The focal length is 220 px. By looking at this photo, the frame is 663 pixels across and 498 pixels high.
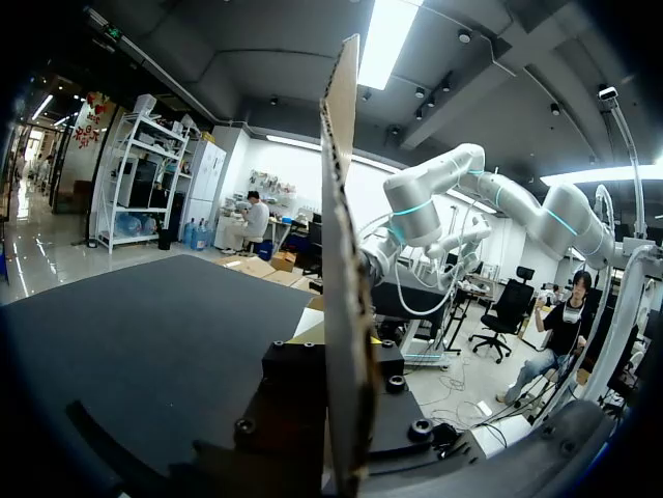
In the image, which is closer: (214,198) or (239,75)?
(239,75)

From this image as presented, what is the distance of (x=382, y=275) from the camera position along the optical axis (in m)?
0.46

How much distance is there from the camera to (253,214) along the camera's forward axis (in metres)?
3.68

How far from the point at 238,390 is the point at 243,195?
16.706 feet

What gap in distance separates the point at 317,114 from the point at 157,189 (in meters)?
3.57

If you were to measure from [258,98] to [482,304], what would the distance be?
303.80 inches

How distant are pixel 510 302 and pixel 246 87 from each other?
19.917 ft

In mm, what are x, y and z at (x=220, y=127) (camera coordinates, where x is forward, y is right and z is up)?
(4110, -2656, 2721)

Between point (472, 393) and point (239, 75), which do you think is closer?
point (472, 393)

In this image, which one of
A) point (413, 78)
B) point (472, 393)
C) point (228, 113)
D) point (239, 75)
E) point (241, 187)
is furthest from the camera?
point (241, 187)

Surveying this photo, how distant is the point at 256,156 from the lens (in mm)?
4822

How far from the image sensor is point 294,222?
4.45 m

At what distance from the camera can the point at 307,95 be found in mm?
3672

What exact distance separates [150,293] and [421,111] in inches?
157.01

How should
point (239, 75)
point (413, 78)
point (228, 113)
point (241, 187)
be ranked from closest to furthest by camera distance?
point (413, 78) → point (239, 75) → point (228, 113) → point (241, 187)

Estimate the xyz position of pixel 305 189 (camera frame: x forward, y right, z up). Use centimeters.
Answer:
(491.2, -65.4, 124.1)

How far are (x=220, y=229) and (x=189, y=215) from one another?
26.14 inches

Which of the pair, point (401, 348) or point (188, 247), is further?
point (188, 247)

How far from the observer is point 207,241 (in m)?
3.49

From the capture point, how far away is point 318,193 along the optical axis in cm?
493.4

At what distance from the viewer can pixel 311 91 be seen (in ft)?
11.45

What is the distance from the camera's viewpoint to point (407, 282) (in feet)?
4.40

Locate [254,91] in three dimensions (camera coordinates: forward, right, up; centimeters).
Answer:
(368.6, -171.4, 327.7)
